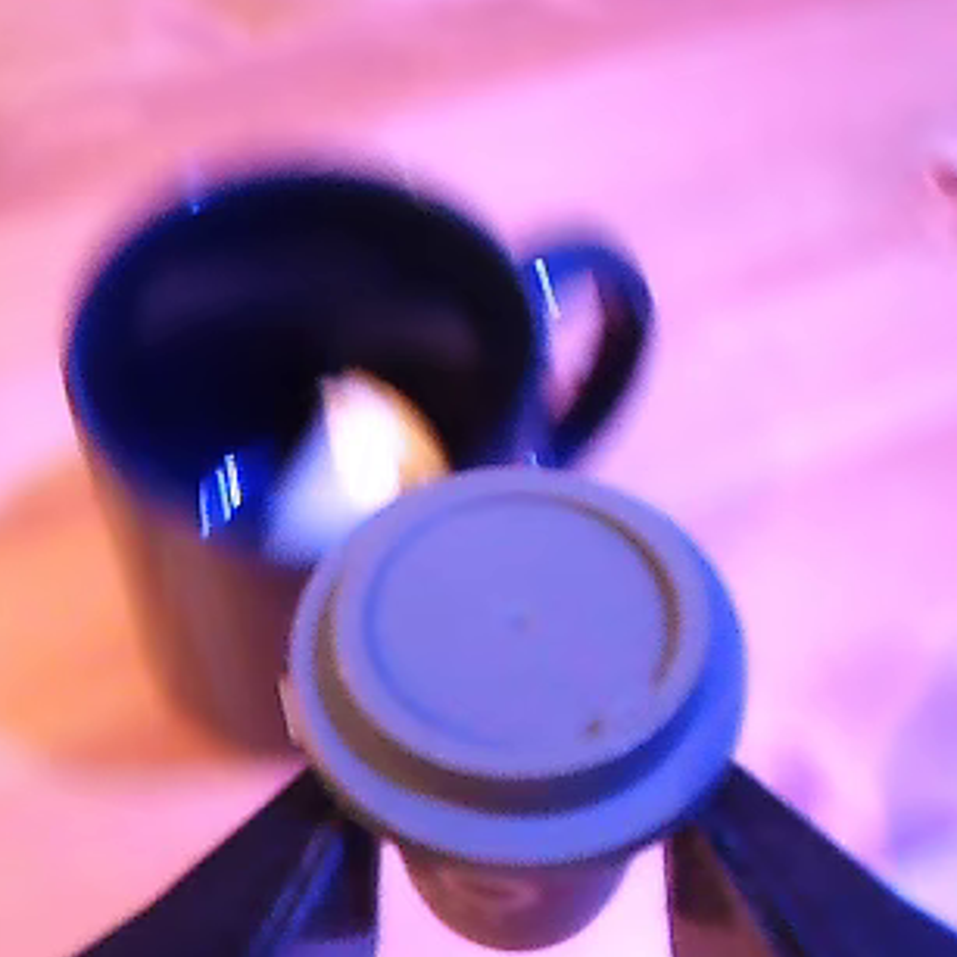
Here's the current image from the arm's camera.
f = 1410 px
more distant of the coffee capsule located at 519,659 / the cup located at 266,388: the cup
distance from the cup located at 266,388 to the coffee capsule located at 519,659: 8 inches
